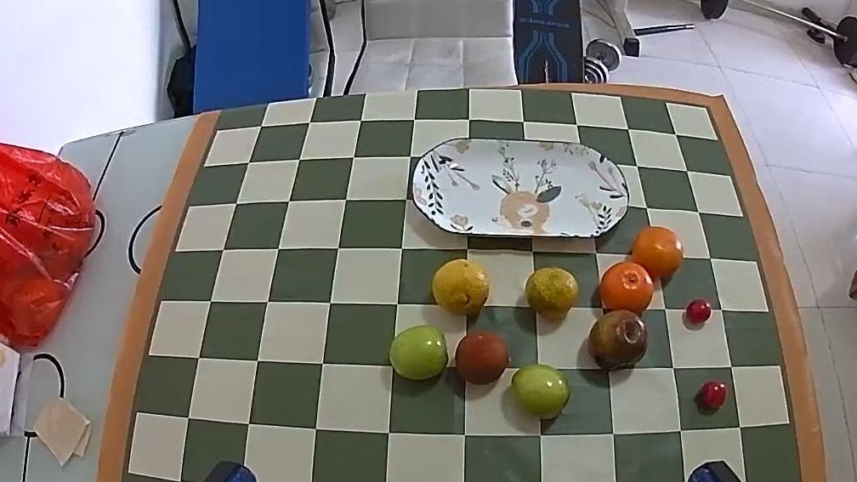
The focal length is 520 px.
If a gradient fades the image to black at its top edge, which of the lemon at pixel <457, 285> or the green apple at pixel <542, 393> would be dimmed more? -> The lemon.
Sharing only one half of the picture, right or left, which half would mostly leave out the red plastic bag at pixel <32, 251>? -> Right.
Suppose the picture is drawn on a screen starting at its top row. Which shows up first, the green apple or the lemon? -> The lemon.
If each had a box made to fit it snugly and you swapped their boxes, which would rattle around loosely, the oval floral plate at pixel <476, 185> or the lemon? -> The lemon.
